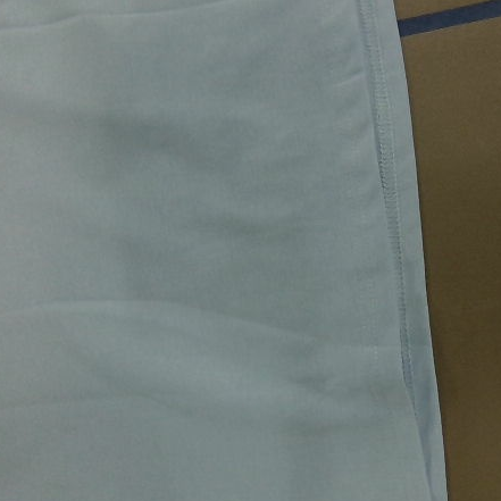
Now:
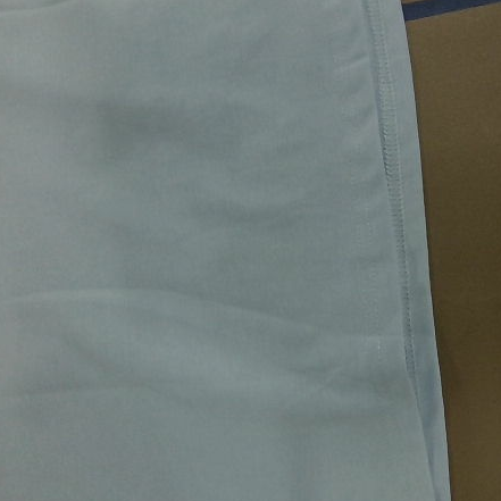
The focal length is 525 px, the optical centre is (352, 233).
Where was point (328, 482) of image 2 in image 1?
[328, 490]
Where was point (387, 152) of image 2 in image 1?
[384, 166]
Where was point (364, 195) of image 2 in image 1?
[361, 208]
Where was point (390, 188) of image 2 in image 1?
[386, 200]
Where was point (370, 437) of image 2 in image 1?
[369, 446]
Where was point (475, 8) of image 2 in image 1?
[469, 24]
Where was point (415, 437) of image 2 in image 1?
[412, 446]
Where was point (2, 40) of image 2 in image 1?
[7, 57]
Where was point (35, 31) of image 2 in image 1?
[39, 48]
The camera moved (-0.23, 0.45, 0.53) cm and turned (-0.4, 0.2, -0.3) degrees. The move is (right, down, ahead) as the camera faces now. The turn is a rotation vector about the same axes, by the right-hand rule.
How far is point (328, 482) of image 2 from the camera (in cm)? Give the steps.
Match in image 1: (328, 490)
Lens distortion: small
Corrected for the turn = (328, 490) rotated by (0.4, -0.2, 0.3) degrees = (325, 485)
Disparity in x = 325 - 328 = -3 px, too small to triangulate
Depth ≈ 27.2 cm
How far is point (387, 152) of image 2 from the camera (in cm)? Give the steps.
Match in image 1: (384, 166)
Lens distortion: small
Corrected for the turn = (384, 166) rotated by (0.4, -0.2, 0.3) degrees = (383, 162)
Disparity in y = 162 - 152 = 10 px
Pixels from centre = 162 - 233 = -71 px
Depth = (focal length * move down - pixels from centre * move ahead) / disparity = (525 * 0.45 - (-71) * 0.53) / 10 = (236.25 - (-37.63)) / 10 = 273.88 / 10 = 27.4 cm
